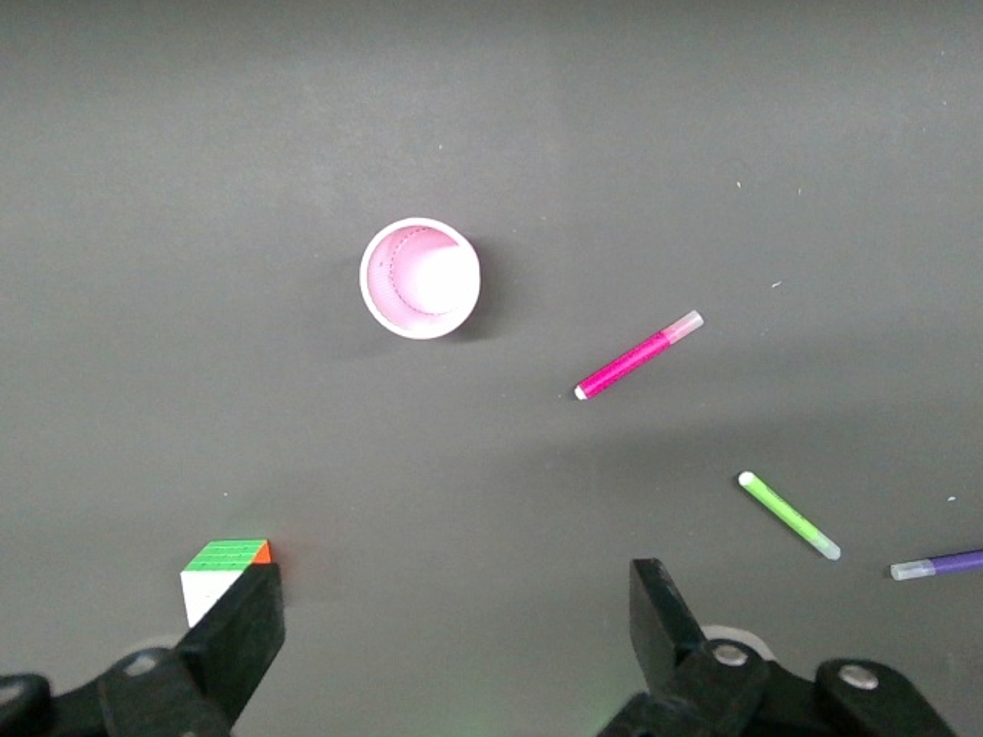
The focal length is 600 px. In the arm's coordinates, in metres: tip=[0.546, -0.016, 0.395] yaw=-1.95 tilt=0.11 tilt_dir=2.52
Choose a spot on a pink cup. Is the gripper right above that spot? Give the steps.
Pink cup: pixel (418, 277)
Where the gripper would land: (496, 357)
Offset right in the image ≈ -0.069 m
Offset up in the image ≈ 0.076 m
Image right, in the arm's axes = (cos(yaw), sin(yaw)) = (cos(-1.95), sin(-1.95)) = (-0.370, -0.929)
Image up, in the arm's axes = (-sin(yaw), cos(yaw)) = (0.929, -0.370)
Move = offset right × image right + offset up × image up = -0.069 × (-0.370, -0.929) + 0.076 × (0.929, -0.370) = (0.096, 0.036) m
Target = tip + move = (0.546, -0.016) + (0.096, 0.036) = (0.642, 0.020) m
Length of the move = √(0.096² + 0.036²) = 0.103 m
Lined up (within 0.02 m)? 0.103 ≥ 0.02, so no
